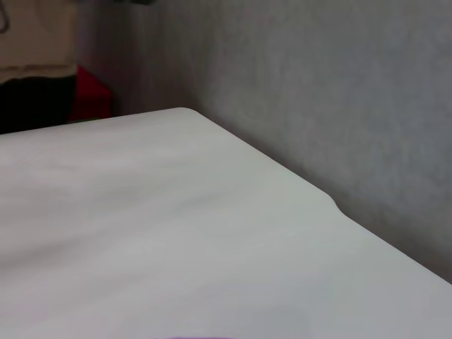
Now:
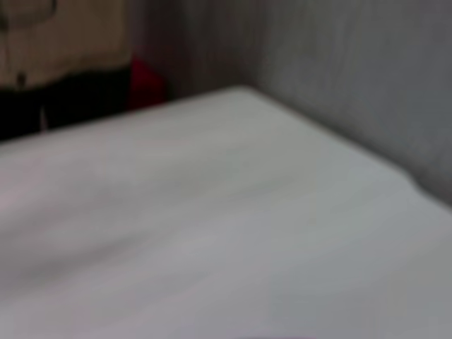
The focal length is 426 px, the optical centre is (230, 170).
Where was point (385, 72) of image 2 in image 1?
[316, 103]
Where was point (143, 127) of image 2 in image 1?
[85, 138]
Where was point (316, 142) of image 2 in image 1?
[253, 163]
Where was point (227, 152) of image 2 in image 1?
[168, 168]
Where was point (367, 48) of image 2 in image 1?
[301, 80]
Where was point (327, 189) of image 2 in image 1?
[259, 208]
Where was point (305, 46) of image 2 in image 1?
[247, 73]
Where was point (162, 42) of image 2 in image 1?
[110, 54]
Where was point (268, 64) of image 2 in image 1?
[212, 86]
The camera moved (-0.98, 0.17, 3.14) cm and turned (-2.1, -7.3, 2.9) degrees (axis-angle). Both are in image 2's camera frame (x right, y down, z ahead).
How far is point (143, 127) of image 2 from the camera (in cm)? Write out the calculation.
Match in image 1: (85, 138)
Lens distortion: small
With the camera's turn undone = (85, 138) rotated by (2.1, 7.3, -2.9) degrees = (141, 129)
Disparity in x = 141 - 143 = -2 px, too small to triangulate
Depth ≈ 75.0 cm
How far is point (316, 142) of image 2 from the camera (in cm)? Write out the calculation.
Match in image 1: (253, 163)
Lens distortion: small
With the camera's turn undone = (253, 163) rotated by (2.1, 7.3, -2.9) degrees = (307, 145)
Disparity in x = 307 - 316 = -9 px, too small to triangulate
Depth ≈ 73.3 cm
